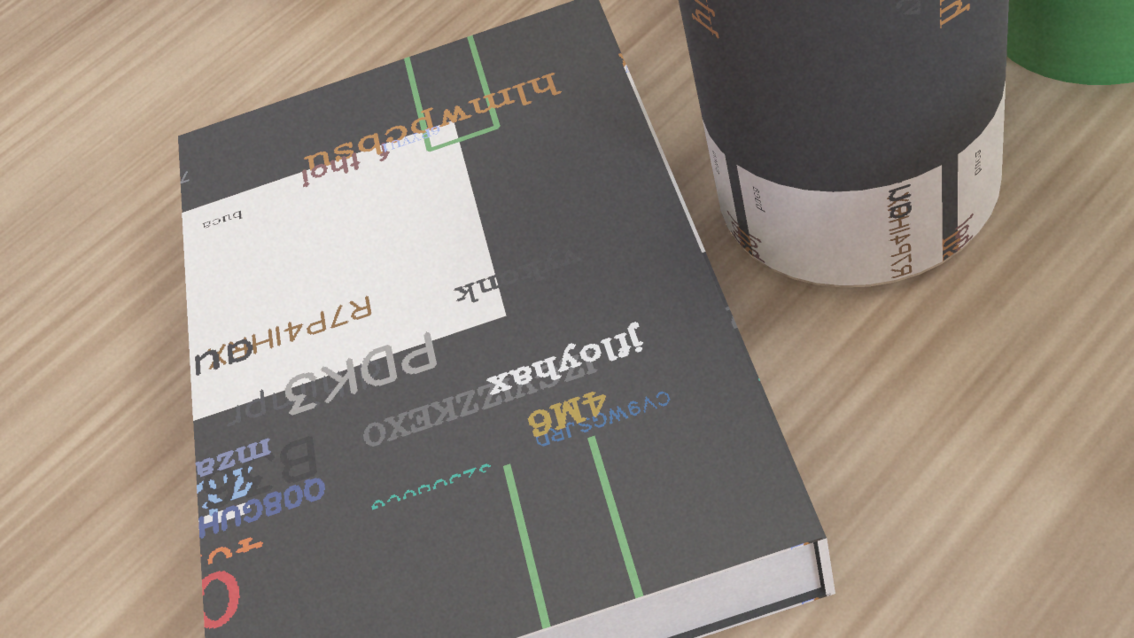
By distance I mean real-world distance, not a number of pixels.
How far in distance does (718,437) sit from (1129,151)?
14.5 centimetres

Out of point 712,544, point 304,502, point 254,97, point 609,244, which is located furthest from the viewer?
point 254,97

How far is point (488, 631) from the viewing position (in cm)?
27.0

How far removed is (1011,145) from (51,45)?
345mm

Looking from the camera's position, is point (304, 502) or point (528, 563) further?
point (304, 502)

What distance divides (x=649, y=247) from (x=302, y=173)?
0.109m

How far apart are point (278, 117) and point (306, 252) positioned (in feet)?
0.193

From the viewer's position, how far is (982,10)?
0.908 feet

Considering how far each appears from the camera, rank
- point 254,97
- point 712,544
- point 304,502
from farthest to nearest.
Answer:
point 254,97, point 304,502, point 712,544

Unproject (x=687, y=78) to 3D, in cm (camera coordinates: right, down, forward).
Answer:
(3.7, -7.3, 39.9)

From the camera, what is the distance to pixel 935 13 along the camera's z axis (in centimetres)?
26.7

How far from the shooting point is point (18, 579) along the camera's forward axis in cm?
33.9

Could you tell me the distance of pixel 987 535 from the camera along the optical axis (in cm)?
28.6

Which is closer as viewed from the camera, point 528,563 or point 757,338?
point 528,563

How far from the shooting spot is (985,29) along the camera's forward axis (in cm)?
28.2

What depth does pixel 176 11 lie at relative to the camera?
1.588 ft

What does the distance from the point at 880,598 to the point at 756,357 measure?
72 millimetres

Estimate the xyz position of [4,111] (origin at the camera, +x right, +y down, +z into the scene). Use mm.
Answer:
(-202, -75, 470)

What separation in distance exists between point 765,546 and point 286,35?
10.93 inches

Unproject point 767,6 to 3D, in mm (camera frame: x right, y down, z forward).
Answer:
(41, -64, 267)

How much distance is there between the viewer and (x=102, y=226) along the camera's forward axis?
0.419 metres

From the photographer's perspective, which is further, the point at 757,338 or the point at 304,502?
the point at 757,338

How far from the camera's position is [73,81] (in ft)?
1.546
